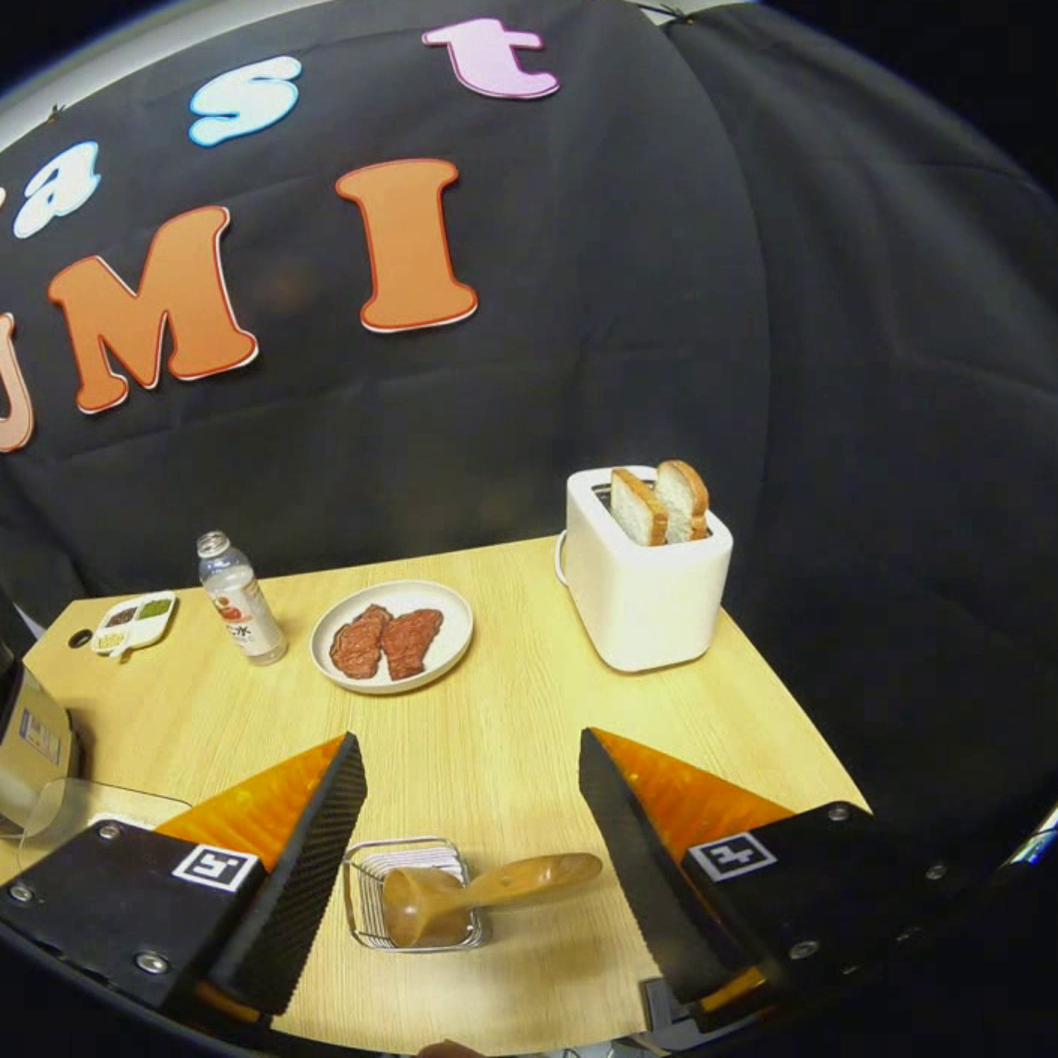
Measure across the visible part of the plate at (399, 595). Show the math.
Real size ≈ 20.2 cm
Edge pixels: (312, 657), (474, 617)
Apparent size = √((474 − 312)² + (657 − 617)²) = 167 px
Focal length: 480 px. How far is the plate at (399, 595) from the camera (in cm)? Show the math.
Depth = focal length × real size ÷ apparent size = 480 × 20.2 ÷ 167 = 58.1 cm
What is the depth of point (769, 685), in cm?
38.1
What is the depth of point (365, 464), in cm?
72.1
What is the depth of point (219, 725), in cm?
45.9
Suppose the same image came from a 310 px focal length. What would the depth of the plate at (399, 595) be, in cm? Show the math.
Depth = focal length × real size ÷ apparent size = 310 × 20.2 ÷ 167 = 37.5 cm
